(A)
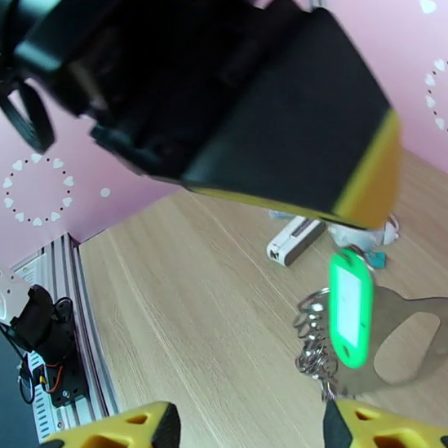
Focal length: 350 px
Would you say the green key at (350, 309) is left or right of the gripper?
right
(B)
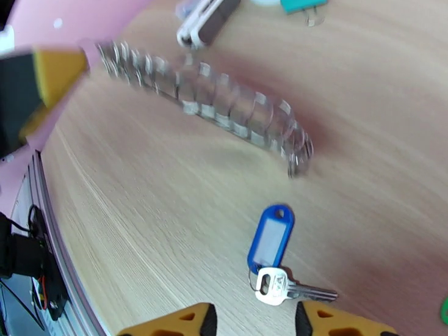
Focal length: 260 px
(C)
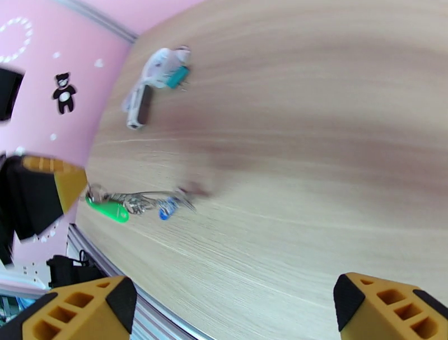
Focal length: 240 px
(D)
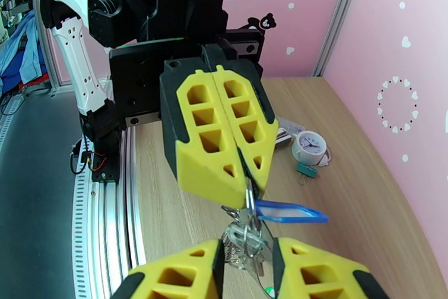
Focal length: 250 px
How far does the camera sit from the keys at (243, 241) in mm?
107mm
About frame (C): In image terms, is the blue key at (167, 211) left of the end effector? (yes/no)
yes
